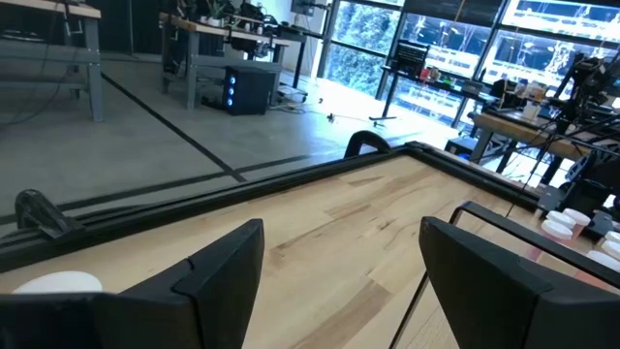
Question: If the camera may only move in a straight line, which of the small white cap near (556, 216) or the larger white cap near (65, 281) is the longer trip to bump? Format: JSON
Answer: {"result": "the small white cap"}

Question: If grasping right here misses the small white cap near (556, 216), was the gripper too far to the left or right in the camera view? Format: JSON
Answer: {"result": "left"}

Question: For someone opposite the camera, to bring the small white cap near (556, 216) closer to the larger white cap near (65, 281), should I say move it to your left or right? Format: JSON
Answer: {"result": "right"}

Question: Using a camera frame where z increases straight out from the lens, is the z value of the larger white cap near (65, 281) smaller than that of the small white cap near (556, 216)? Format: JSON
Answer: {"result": "yes"}

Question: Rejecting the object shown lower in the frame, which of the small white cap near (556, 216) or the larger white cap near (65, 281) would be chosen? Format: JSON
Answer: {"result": "the small white cap"}

